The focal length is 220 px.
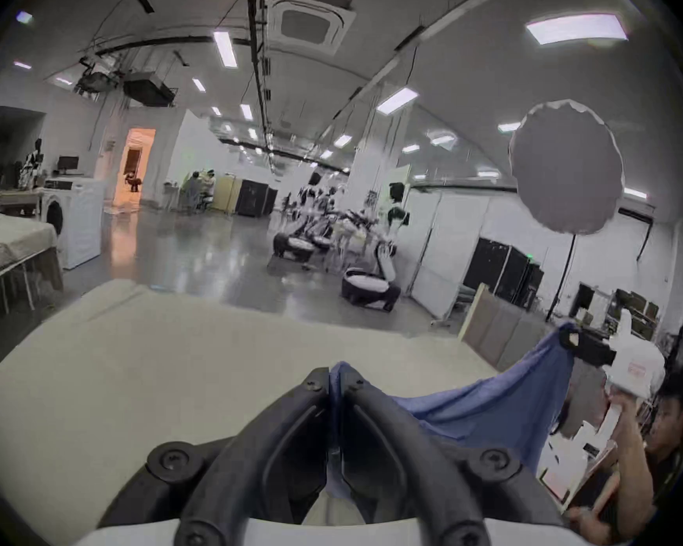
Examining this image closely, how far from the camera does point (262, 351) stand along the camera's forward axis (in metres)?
0.686

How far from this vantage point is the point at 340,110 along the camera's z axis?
652.3 centimetres

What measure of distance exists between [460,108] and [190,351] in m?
7.556

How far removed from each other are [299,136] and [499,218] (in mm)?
7941

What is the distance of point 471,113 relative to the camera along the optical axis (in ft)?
15.303

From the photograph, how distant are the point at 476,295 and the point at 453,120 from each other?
7056 mm

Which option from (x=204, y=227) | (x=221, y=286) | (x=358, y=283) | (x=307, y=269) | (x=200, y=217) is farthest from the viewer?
(x=200, y=217)

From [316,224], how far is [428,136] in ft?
18.800

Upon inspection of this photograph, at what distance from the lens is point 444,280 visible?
292.3cm

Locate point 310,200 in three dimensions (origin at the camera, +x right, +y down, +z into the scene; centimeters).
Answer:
(-50.5, -118.6, 351.0)

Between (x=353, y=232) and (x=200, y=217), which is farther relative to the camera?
(x=200, y=217)

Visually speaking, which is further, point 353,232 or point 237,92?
point 237,92

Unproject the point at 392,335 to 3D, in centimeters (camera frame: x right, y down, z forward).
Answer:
(26.9, 32.6, 111.9)

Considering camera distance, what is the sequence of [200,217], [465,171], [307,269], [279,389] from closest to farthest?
[279,389] < [307,269] < [200,217] < [465,171]

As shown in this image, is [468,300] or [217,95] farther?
[217,95]

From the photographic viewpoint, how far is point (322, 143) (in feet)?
25.653

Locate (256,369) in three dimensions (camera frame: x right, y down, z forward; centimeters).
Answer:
(-25.2, 29.0, 59.6)

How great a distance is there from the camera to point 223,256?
300.4 cm

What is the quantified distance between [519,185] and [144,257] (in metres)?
3.735

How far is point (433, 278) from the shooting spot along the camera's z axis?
3.160 meters

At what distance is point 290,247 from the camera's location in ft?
11.786

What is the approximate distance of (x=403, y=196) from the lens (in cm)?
274.0

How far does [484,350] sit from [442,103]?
6863 millimetres
